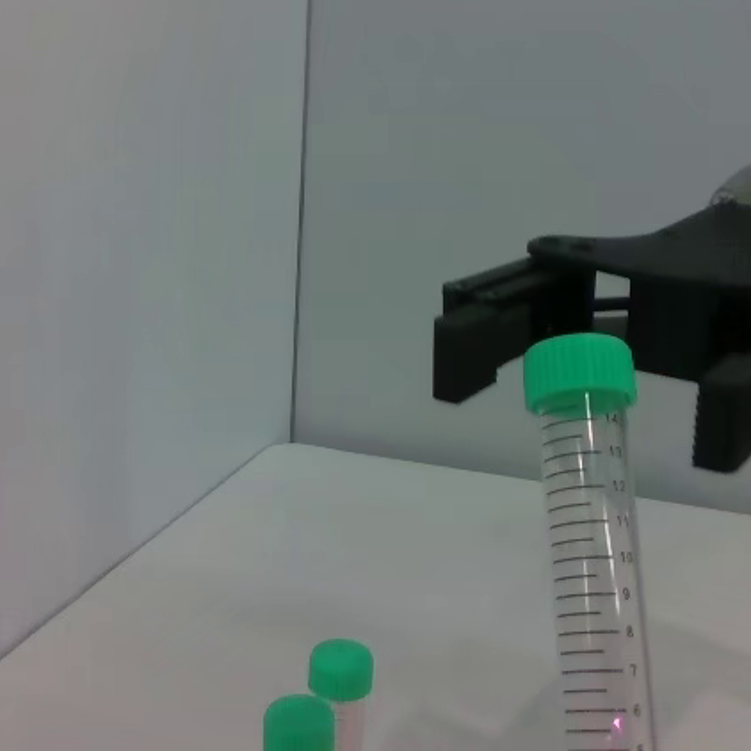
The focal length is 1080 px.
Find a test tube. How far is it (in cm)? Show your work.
Pixel: (339, 661)
Edge pixels: (317, 694), (367, 694)
Span in pixels = 367 - 317 = 50 px
Physical span: about 1.5 cm
Distance = focal length * physical span / span in pixels = 1080 * 1.5 / 50 = 32.4 cm
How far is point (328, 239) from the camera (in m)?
0.86
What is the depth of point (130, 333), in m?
0.61
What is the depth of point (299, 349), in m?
0.89
